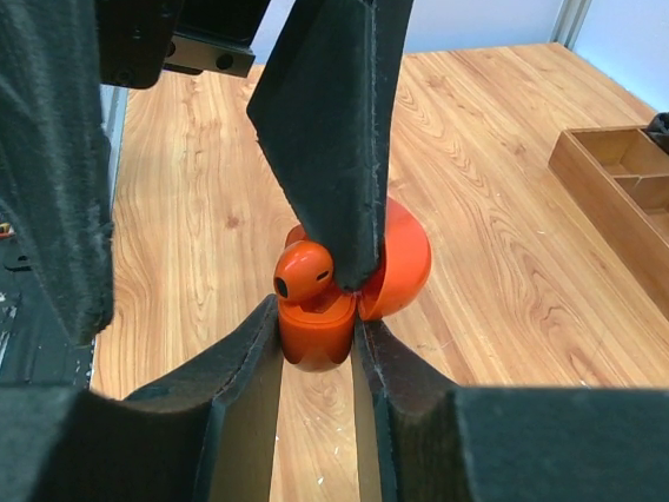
Query: What depth does the camera see the point at (86, 362) at? A rough figure will do.
Result: 339 mm
Query: need distance the point at (617, 294) to the point at (621, 349)
A rough figure will do.
Result: 61 mm
Query: Find out if the point at (383, 497) is farther than 80 mm from the camera
Result: nope
Query: From where this photo was taken, how far away is the point at (621, 349)? A rough figure will do.
Result: 359 mm
Query: Roughly how far is the point at (383, 497) from the point at (375, 118) in the actual scene? A rough figure will do.
Result: 81 mm
